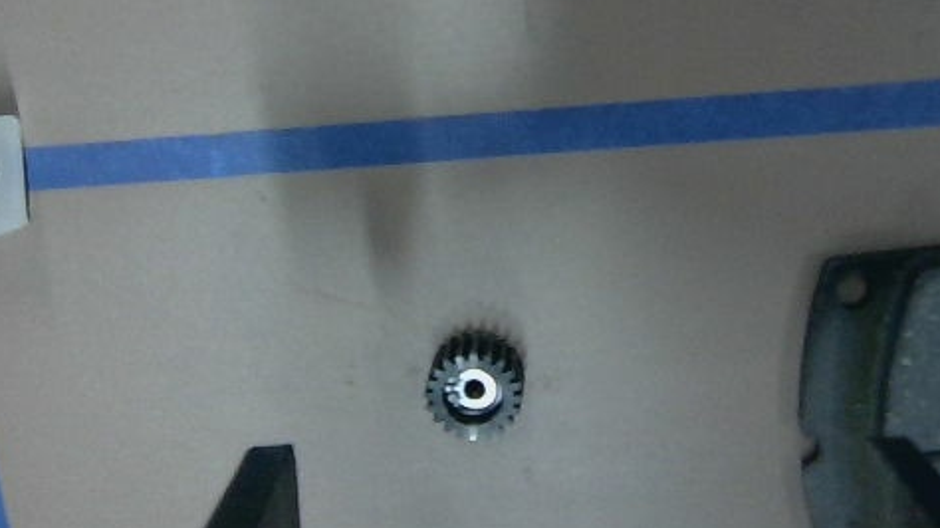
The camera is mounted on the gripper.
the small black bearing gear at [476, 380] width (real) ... 2.1 cm
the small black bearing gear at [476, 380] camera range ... 20.4 cm
